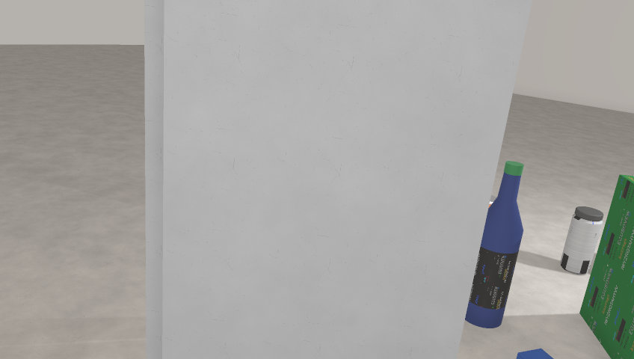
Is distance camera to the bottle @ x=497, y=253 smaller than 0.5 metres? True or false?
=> False
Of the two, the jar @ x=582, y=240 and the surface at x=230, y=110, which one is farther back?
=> The jar @ x=582, y=240
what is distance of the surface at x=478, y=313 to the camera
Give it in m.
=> About 0.944 metres
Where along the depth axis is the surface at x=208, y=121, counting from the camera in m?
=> About 0.360 metres
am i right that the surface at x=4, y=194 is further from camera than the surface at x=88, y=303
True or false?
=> True
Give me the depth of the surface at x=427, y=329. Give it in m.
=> About 0.430 metres
